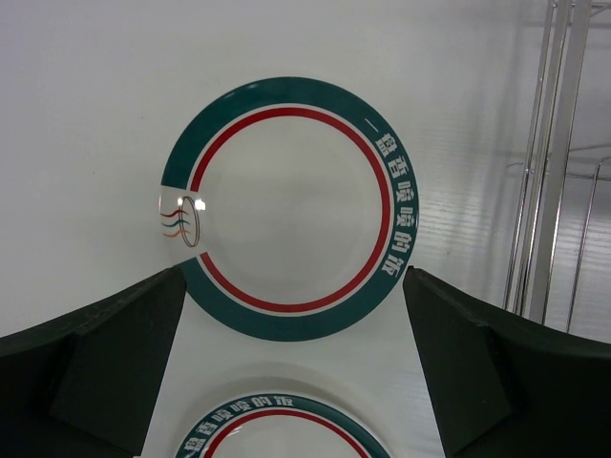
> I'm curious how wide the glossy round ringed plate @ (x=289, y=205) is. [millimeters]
194 mm
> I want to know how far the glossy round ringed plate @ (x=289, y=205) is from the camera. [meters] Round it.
The depth is 0.29 m.
